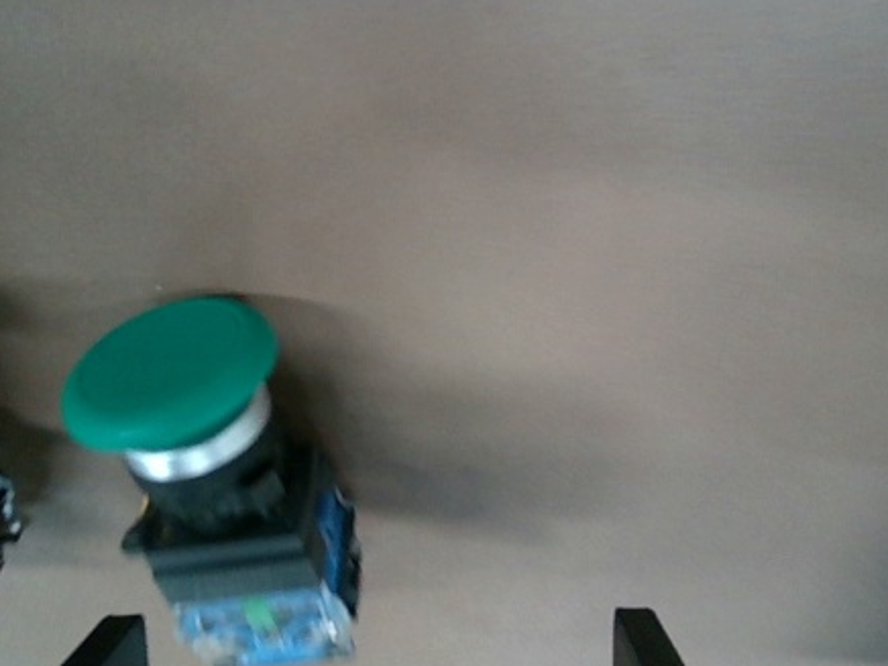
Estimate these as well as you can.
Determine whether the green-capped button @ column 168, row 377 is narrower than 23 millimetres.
No
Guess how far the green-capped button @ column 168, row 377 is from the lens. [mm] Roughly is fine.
137 millimetres
